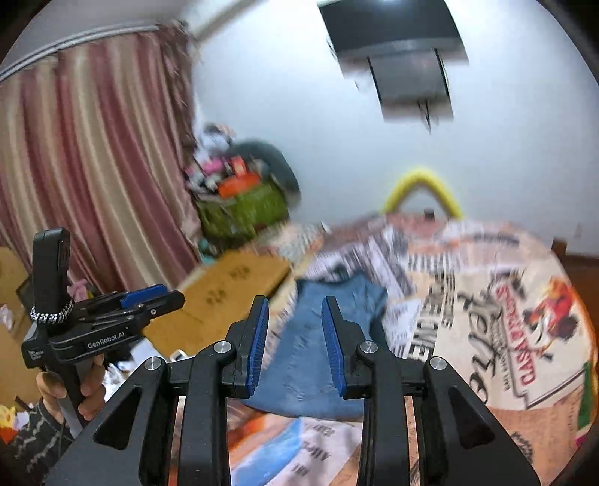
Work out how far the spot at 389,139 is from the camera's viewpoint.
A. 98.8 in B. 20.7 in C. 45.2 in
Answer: C.
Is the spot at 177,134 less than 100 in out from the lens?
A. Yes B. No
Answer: A.
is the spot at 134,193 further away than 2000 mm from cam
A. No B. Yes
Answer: A.
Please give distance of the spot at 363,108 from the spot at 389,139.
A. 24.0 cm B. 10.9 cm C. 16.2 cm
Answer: A.
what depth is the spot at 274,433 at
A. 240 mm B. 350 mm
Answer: A.
